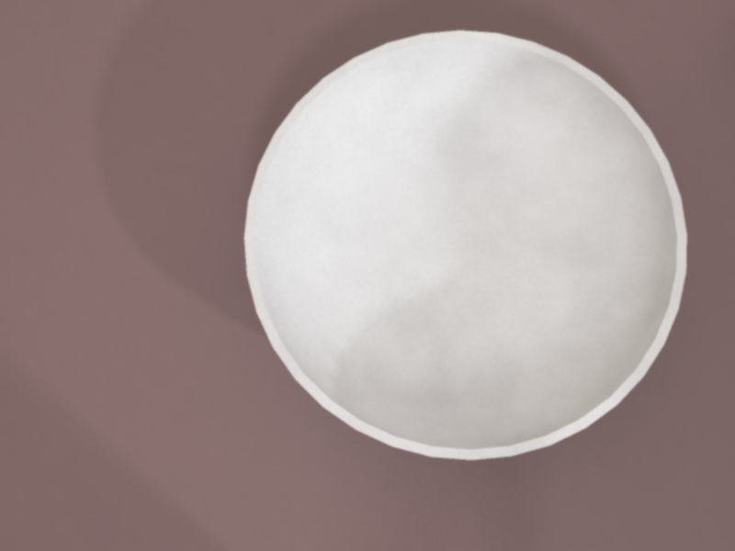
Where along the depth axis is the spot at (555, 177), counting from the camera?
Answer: 38.6 cm
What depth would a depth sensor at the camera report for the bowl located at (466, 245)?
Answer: 38.4 cm
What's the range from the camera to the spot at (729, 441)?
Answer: 37.4 cm
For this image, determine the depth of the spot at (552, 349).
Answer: 37.3 cm
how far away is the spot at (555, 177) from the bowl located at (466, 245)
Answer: 3.8 cm
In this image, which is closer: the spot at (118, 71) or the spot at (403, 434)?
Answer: the spot at (403, 434)
